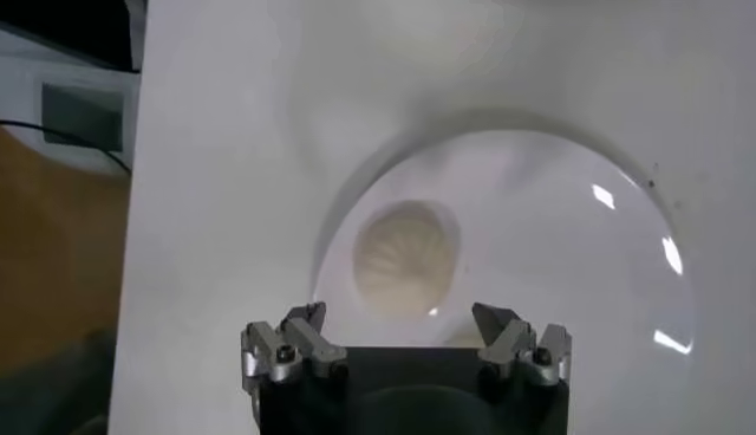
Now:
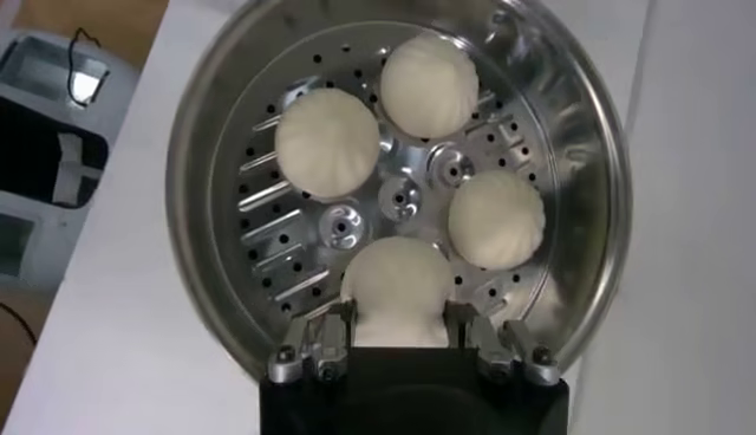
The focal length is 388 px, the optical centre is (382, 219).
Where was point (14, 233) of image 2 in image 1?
[109, 107]
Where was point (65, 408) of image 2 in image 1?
[190, 117]
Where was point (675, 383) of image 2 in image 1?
out of view
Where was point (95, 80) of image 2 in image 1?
out of view
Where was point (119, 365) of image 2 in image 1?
[236, 65]
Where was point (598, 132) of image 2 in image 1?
out of view
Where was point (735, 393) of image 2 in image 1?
out of view
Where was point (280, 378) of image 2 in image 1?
on the gripper
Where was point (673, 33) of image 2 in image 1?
out of view
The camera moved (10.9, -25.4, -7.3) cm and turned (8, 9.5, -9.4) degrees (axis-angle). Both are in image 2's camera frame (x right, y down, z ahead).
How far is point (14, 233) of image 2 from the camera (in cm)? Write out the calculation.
Match in image 1: (109, 107)
Lens distortion: small
Corrected for the turn = (109, 107) rotated by (-8, -9.5, 9.4) degrees = (35, 100)
Shift in y = 100 - 233 = -133 px
Pixels from centre = 100 - 219 = -119 px
Depth = (focal length * move down - pixels from centre * move ahead) / shift = (388 * (-25.4) - (-119) * (-7.3)) / (-133) = (-9855.2 - 868.7) / (-133) = -10723.9 / (-133) = 80.6 cm
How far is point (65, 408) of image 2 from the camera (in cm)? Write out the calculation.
Match in image 1: (190, 117)
Lens distortion: small
Corrected for the turn = (190, 117) rotated by (-8, -9.5, 9.4) degrees = (128, 129)
Shift in y = 129 - 408 = -279 px
Pixels from centre = 129 - 219 = -90 px
Depth = (focal length * move down - pixels from centre * move ahead) / shift = (388 * (-25.4) - (-90) * (-7.3)) / (-279) = (-9855.2 - 657) / (-279) = -10512.2 / (-279) = 37.7 cm
